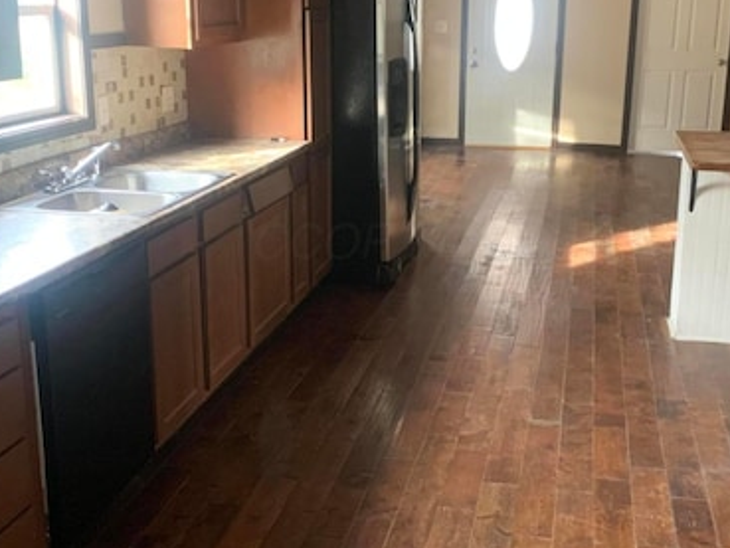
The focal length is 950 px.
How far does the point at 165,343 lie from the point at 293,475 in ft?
1.98

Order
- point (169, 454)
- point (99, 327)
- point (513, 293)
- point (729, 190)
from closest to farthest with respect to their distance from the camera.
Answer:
point (99, 327)
point (169, 454)
point (729, 190)
point (513, 293)

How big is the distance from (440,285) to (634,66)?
463 cm

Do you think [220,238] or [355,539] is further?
[220,238]

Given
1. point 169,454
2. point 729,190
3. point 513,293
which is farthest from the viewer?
point 513,293

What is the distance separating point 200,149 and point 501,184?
12.6 ft

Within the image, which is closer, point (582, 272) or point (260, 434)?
point (260, 434)

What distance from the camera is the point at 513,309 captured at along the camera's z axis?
15.6ft

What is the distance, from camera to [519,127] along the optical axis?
361 inches

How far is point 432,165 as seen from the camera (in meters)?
8.42

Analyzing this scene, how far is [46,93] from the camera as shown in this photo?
3504 millimetres

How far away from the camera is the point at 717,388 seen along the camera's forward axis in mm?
3843

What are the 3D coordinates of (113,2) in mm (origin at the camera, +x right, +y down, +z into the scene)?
(-996, -1075, 3749)

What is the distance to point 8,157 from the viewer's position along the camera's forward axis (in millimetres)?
3166

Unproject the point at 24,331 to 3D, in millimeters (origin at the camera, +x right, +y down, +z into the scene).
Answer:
(-817, 137, 2304)

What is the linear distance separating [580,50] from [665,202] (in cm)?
239

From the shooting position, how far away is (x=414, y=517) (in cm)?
290

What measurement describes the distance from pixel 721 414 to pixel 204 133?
2.62m

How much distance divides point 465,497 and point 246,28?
7.94ft

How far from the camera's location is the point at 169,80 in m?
4.32

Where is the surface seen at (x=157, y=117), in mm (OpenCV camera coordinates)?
(-925, -697, 4226)

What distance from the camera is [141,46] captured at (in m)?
3.86

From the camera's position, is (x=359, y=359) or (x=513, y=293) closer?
(x=359, y=359)
